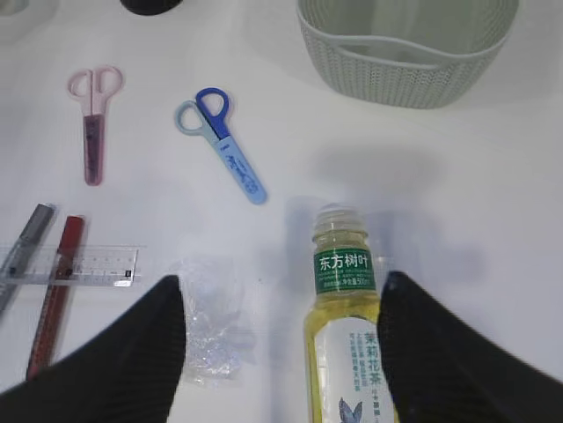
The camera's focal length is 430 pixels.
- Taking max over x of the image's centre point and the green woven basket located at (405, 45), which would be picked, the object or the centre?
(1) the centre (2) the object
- 2
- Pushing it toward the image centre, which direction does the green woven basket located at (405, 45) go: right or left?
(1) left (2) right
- 1
